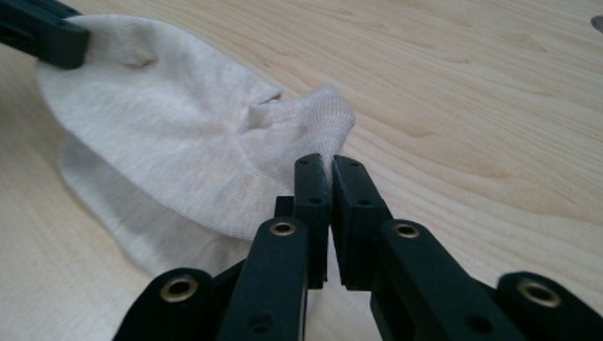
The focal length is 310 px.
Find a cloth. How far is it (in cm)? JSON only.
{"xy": [192, 142], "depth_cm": 14.4}
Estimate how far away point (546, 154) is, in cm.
19.7
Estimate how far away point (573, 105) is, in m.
0.22
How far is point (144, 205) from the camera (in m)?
0.16
